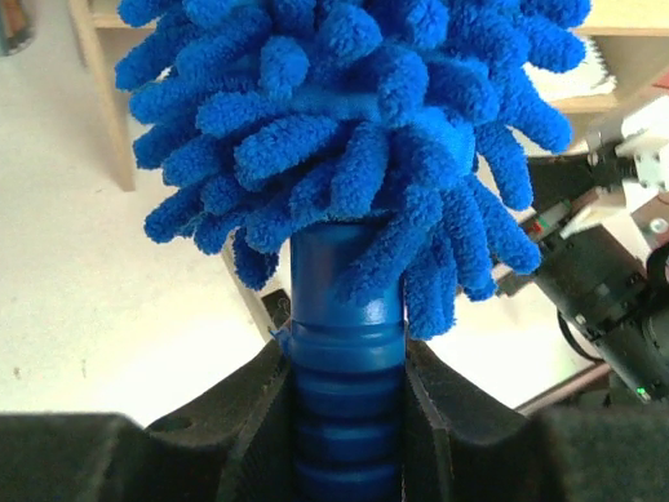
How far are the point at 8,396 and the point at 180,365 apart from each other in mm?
150

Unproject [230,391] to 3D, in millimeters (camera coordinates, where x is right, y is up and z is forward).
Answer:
(-18, -25, 90)

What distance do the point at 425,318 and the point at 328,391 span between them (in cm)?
2.4

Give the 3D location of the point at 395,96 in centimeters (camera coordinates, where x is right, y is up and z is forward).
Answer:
(1.0, 2.6, 8.6)

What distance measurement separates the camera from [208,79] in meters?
0.099

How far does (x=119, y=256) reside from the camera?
529 millimetres

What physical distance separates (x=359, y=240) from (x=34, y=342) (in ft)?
1.599

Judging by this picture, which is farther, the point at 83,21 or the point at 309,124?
the point at 83,21

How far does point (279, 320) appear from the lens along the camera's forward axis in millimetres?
485

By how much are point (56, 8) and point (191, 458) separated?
714mm

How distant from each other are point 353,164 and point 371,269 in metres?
0.020

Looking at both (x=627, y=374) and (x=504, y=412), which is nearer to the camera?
(x=504, y=412)

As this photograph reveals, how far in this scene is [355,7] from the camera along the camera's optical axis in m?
0.089

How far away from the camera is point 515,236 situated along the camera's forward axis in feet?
0.350

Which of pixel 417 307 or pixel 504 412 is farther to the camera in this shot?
pixel 417 307

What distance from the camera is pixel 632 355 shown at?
289 millimetres

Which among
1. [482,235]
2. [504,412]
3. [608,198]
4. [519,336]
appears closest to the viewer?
[504,412]

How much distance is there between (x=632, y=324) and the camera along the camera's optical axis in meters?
0.288

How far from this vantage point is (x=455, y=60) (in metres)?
0.093

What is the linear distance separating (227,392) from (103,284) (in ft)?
1.562

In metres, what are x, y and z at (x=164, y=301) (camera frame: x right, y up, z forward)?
(-0.173, -0.052, 0.523)

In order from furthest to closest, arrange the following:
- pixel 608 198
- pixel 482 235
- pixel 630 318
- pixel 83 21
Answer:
pixel 83 21
pixel 630 318
pixel 608 198
pixel 482 235

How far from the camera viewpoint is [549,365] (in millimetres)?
600
